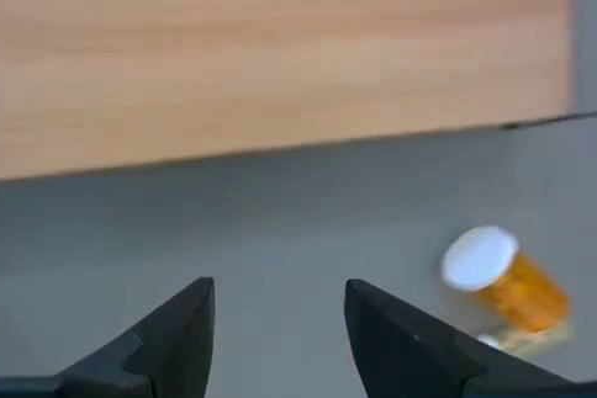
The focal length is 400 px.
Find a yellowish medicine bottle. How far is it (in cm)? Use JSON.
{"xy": [490, 271], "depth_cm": 23.7}
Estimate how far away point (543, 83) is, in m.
0.221
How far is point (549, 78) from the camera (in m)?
0.220
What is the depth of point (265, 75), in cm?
20.4
